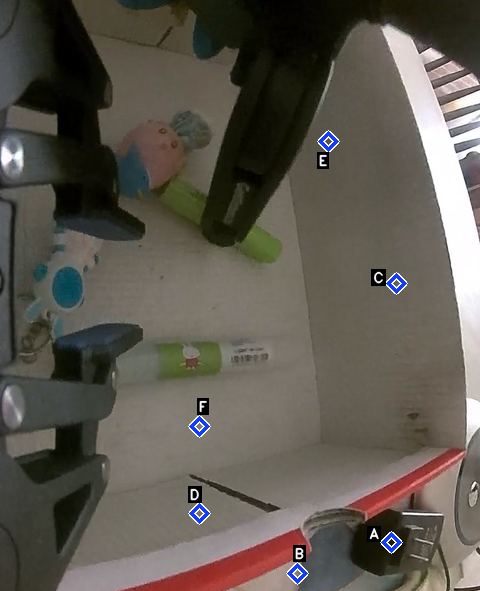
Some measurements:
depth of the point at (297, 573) Around 24.1 cm.
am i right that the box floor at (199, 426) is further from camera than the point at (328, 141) No
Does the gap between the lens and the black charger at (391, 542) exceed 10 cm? Yes
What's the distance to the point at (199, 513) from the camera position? It's about 15.2 cm away.
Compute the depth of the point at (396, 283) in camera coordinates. It's about 22.5 cm away.
